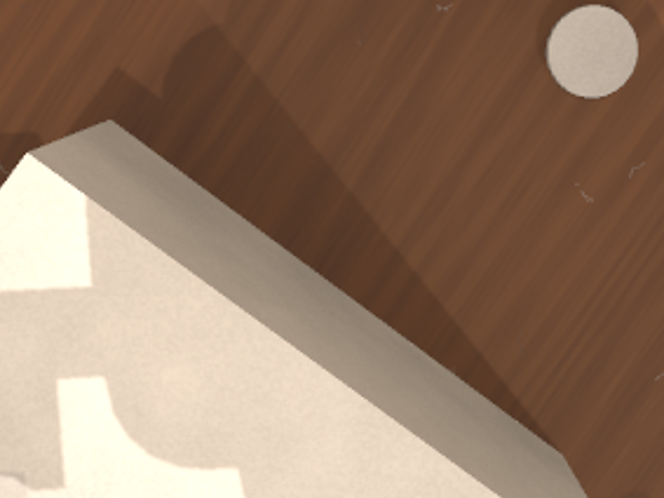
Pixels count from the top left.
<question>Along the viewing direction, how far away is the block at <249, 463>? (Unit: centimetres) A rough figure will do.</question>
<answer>17 centimetres</answer>
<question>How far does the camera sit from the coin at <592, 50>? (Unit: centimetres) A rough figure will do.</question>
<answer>23 centimetres</answer>
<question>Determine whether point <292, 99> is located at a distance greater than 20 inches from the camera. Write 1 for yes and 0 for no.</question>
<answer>0</answer>
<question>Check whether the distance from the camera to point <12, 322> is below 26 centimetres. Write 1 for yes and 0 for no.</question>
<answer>1</answer>
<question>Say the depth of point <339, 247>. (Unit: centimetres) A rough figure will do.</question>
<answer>24 centimetres</answer>
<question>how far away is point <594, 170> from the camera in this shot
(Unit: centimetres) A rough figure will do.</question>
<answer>23 centimetres</answer>
